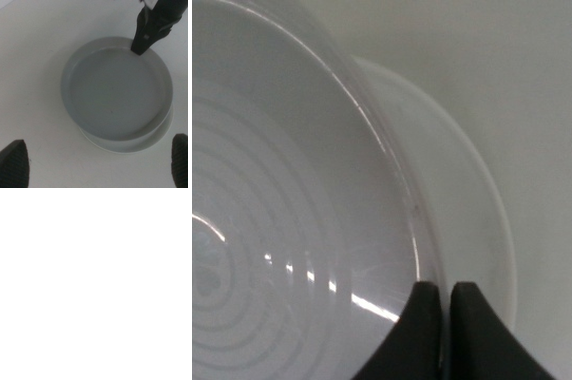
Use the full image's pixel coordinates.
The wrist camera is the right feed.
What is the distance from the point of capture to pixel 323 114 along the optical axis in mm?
140

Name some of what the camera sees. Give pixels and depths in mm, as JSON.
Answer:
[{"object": "grey bowl", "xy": [241, 212], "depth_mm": 148}]

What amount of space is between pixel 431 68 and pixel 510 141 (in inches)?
1.78

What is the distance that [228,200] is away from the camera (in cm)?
14.9

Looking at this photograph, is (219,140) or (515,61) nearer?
(219,140)

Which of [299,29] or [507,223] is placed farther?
[299,29]

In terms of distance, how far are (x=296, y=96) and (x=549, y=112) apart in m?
0.097

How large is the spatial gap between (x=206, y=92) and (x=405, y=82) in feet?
0.275

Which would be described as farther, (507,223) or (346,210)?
(507,223)

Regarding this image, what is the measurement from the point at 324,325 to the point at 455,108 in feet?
0.330

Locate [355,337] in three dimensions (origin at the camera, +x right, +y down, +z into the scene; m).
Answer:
(-0.008, 0.044, 0.144)

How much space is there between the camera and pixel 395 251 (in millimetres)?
140

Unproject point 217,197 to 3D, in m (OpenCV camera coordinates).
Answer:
(-0.050, 0.002, 0.150)

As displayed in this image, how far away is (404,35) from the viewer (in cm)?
19.8

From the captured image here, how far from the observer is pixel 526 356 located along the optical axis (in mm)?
81

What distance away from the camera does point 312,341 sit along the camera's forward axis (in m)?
0.148

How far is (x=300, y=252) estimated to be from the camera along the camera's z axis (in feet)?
0.478

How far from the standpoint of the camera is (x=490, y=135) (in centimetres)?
19.0
